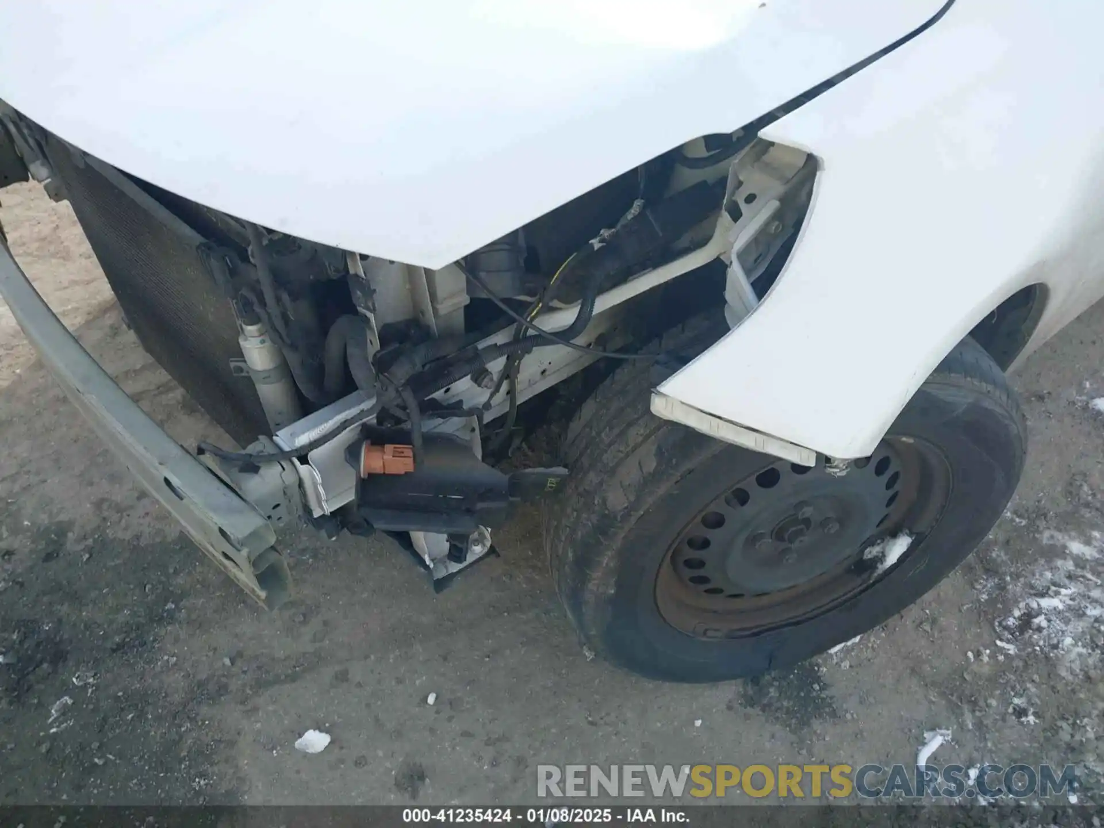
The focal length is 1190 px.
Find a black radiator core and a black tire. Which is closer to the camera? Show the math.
Black radiator core: pixel (164, 290), depth ≈ 159.0 cm
Black tire: pixel (697, 470), depth ≈ 135.4 cm
Depths: 135.4 < 159.0
Closer: black tire
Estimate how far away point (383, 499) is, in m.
1.334
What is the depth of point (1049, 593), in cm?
178.3
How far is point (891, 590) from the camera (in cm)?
165.7
